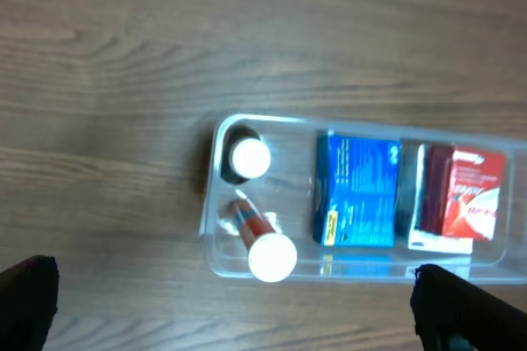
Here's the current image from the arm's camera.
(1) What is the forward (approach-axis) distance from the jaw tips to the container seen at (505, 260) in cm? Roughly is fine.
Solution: 22 cm.
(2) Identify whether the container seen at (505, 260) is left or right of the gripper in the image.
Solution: Right.
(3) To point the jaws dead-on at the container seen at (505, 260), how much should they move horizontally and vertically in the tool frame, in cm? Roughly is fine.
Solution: 28 cm to the right; 20 cm down.
